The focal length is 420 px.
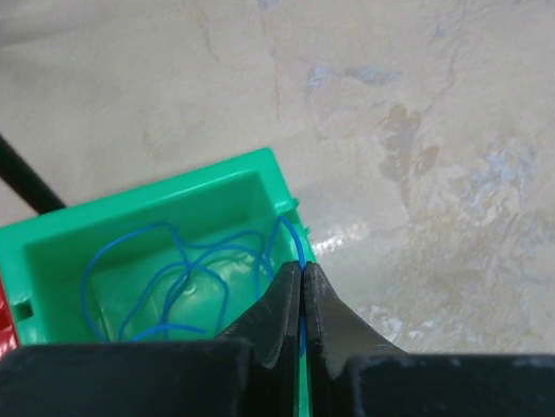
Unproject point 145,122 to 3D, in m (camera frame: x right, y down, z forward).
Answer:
(-0.084, -0.054, 0.274)

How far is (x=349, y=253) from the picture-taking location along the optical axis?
266mm

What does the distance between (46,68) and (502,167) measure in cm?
31.5

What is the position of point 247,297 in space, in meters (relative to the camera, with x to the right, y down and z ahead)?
(-0.018, 0.053, 0.249)

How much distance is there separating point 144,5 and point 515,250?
306 millimetres

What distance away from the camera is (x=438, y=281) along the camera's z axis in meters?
0.267

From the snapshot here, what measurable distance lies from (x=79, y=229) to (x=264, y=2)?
215 millimetres

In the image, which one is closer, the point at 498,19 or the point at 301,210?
the point at 301,210

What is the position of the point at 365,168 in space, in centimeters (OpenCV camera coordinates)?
(6.0, -2.7, 28.2)

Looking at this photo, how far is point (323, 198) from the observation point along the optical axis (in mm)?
274

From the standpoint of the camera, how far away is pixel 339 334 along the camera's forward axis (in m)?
0.081

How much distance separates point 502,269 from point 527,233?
0.035 m

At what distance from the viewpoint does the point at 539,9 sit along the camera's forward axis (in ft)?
1.095

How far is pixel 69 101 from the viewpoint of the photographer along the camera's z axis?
272mm

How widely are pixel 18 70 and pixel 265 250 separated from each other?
0.192 meters

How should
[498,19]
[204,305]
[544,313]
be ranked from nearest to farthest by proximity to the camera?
[204,305] < [544,313] < [498,19]

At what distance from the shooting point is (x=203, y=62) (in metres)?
0.289

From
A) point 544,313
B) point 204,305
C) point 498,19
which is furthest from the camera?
point 498,19

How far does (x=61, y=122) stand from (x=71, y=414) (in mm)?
273

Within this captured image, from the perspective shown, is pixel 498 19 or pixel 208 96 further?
pixel 498 19

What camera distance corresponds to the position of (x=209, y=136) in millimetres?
276

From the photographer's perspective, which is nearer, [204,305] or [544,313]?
[204,305]

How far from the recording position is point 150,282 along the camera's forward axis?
0.246 meters
